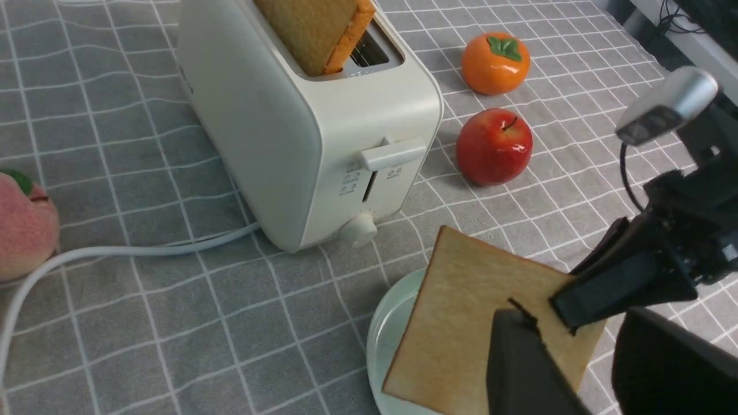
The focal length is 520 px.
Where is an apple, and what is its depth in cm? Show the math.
Location: (494, 145)
Edge pixels: (455, 154), (532, 139)
Size in pixels = √((532 − 455)² + (154 − 139)²) = 78 px
Real size ≈ 8.2 cm
Depth = focal length × real size ÷ size in pixels = 520 × 8.2 ÷ 78 = 54.7 cm
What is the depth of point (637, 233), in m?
0.311
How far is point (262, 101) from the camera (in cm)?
35.9
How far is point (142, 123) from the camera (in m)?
0.474
